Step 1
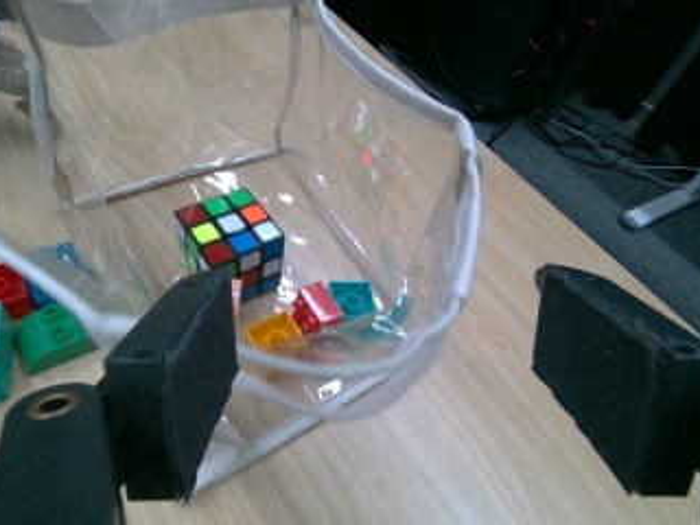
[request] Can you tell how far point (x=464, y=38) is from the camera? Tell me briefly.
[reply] The range from the camera to point (x=464, y=38) is 1597 millimeters.
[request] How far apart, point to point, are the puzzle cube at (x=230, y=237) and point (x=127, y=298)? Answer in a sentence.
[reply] Between the puzzle cube at (x=230, y=237) and point (x=127, y=298), the distance is 89 millimeters.
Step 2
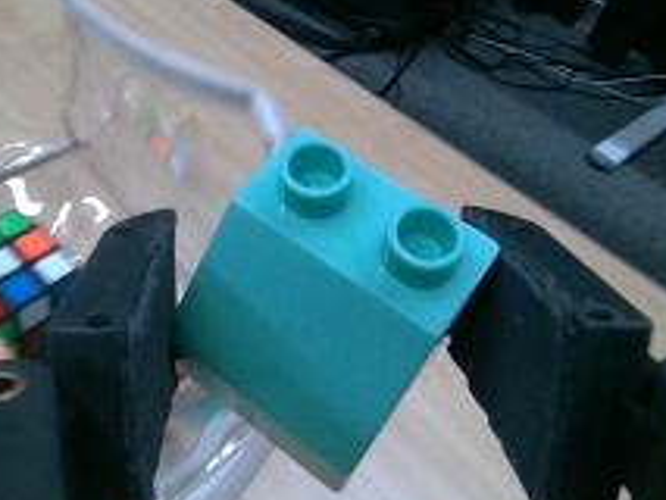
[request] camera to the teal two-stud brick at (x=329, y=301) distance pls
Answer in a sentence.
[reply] Judging by eye, the teal two-stud brick at (x=329, y=301) is 77 millimeters from the camera.
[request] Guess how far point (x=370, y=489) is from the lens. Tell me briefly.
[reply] Point (x=370, y=489) lies at roughly 334 millimeters from the camera.
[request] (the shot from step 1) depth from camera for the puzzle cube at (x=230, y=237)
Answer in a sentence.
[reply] Along the camera's viewing axis, the puzzle cube at (x=230, y=237) is 312 millimeters out.
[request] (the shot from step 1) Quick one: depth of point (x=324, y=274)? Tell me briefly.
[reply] Point (x=324, y=274) is at a depth of 383 millimeters.
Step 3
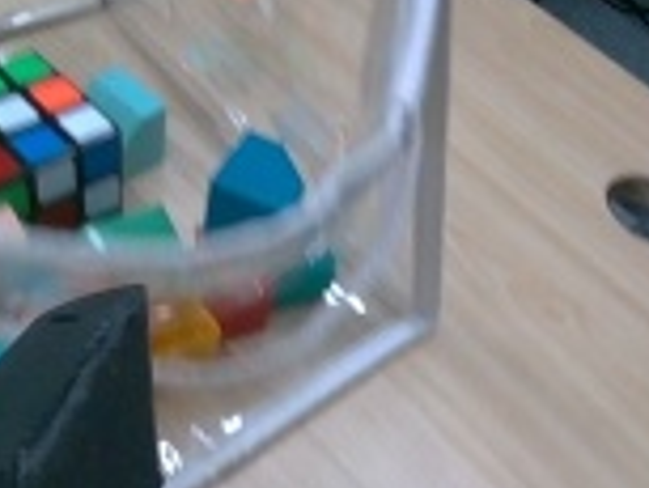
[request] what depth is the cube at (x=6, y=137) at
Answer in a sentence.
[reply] The range from the camera to the cube at (x=6, y=137) is 316 millimeters.
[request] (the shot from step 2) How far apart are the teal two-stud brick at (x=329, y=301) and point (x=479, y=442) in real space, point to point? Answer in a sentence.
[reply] The actual distance between the teal two-stud brick at (x=329, y=301) and point (x=479, y=442) is close to 312 millimeters.
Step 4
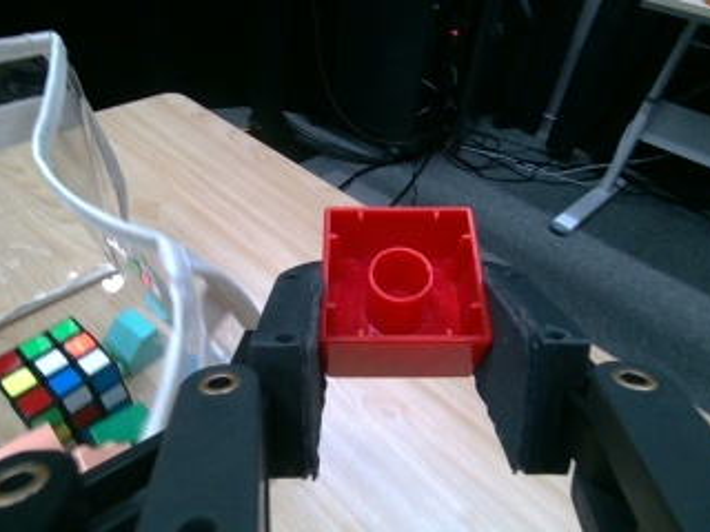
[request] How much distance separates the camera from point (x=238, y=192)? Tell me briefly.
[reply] Point (x=238, y=192) is at a depth of 541 millimeters.
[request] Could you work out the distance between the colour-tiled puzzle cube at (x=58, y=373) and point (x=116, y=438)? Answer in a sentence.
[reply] The real-world distance between the colour-tiled puzzle cube at (x=58, y=373) and point (x=116, y=438) is approximately 54 millimeters.
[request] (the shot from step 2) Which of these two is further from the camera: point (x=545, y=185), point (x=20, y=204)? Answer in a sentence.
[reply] Of point (x=545, y=185) and point (x=20, y=204), the one farther from the camera is point (x=545, y=185).
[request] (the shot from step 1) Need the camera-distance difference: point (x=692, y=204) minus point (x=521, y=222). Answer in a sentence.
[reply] How much farther point (x=692, y=204) is than point (x=521, y=222) from the camera: 1274 millimeters.
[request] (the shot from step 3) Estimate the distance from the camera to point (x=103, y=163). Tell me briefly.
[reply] The z-distance from the camera to point (x=103, y=163) is 331 millimeters.
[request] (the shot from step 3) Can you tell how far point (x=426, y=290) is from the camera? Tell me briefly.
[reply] The camera's distance to point (x=426, y=290) comes out to 353 millimeters.
